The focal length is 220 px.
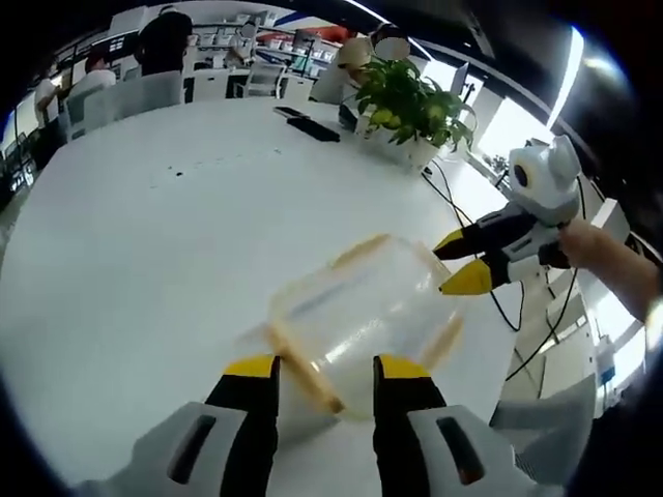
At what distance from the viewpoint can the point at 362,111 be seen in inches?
23.56

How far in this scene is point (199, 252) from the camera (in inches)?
8.50

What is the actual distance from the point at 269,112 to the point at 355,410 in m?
0.814

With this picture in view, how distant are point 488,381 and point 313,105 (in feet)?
3.790

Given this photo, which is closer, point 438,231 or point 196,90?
point 438,231

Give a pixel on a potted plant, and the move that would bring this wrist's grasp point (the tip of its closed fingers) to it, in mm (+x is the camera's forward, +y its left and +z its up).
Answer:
[409, 110], offset (342, -222, 445)

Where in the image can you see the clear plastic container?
(357, 317)

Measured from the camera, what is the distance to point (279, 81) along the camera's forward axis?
7.722 feet

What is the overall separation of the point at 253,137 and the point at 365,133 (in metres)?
0.369

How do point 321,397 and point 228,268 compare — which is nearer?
point 321,397

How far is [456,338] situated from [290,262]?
24.4 cm

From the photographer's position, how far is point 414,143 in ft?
1.751

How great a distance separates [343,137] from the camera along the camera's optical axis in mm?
613

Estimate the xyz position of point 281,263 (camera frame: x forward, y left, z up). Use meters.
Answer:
(0.243, 0.053, -0.008)

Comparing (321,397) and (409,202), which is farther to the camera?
(409,202)

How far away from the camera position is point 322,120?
0.693 m

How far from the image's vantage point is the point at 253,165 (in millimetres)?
359

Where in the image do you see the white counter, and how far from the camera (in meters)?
(154, 238), 0.203 meters

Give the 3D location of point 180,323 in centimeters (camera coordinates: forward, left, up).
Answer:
(16.2, 13.6, -6.2)

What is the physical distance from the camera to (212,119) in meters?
0.476
